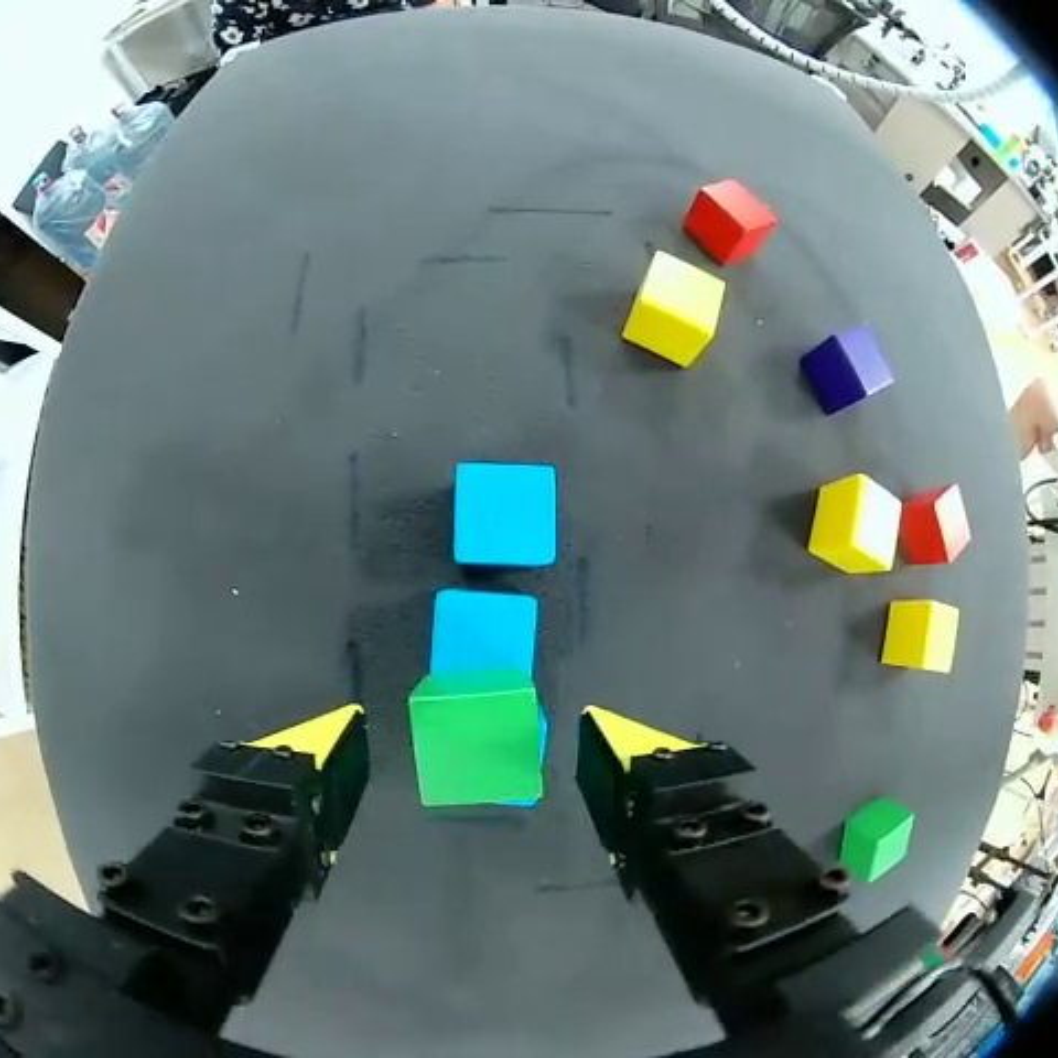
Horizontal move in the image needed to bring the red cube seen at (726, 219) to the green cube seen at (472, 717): left.
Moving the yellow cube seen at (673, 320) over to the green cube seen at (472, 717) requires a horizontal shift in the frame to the left.
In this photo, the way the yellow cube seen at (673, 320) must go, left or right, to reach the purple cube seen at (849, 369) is right.
